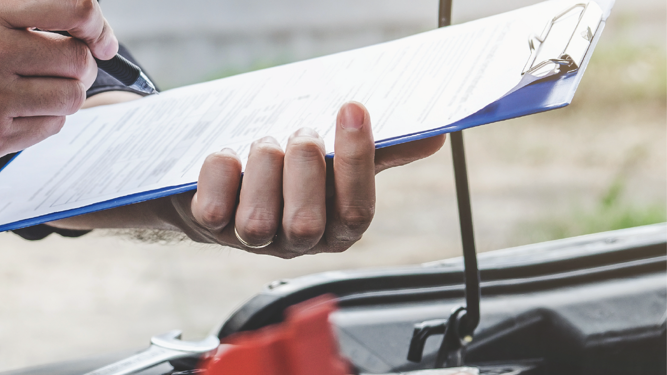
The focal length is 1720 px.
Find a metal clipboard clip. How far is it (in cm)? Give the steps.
Pixel: (563, 41)
Edge pixels: (530, 76), (598, 4)
Apparent span = √((598 − 530)² + (76 − 4)²) = 99 px
True span ≈ 4.1 cm
Depth = focal length × true span / apparent span = 1720 × 4.1 / 99 = 71.2 cm
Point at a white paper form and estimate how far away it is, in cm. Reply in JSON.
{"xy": [261, 111], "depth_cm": 81.7}
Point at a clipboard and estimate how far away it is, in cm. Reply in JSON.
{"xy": [526, 97], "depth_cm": 69.1}
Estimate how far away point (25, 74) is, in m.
0.751
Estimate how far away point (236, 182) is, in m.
0.783
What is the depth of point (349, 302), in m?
0.894
